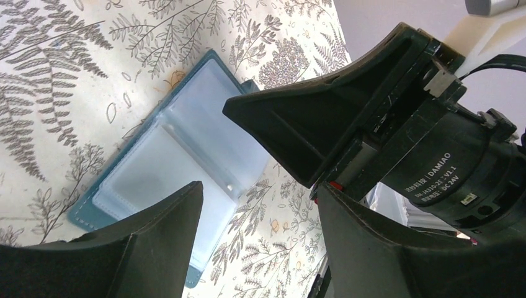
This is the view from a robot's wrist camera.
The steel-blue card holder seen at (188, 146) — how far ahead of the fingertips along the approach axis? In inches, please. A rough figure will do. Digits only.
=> 2
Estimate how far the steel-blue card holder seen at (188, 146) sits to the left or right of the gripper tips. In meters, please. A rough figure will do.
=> 0.06 left
